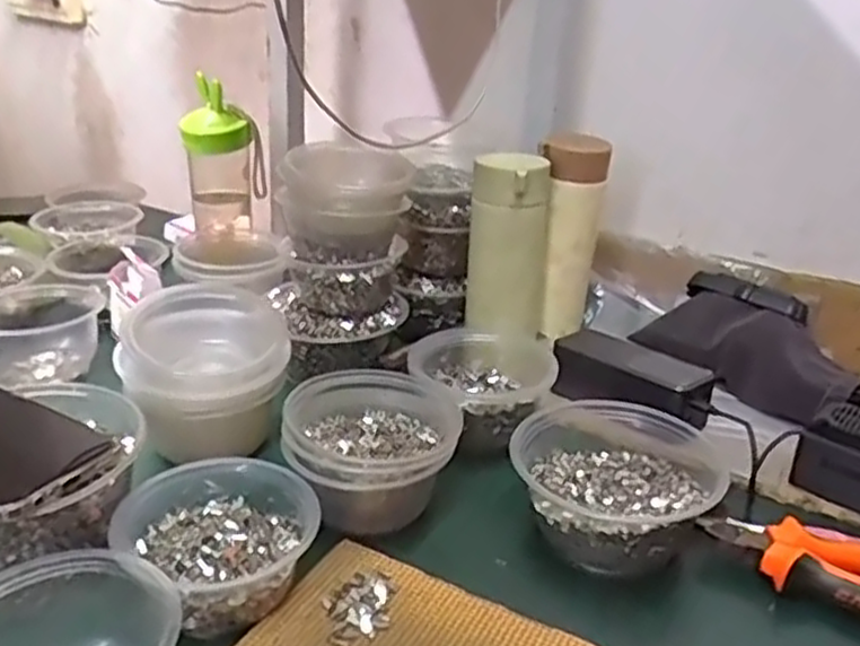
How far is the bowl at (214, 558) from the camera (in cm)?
47.6
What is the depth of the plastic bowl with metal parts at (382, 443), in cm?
55.1
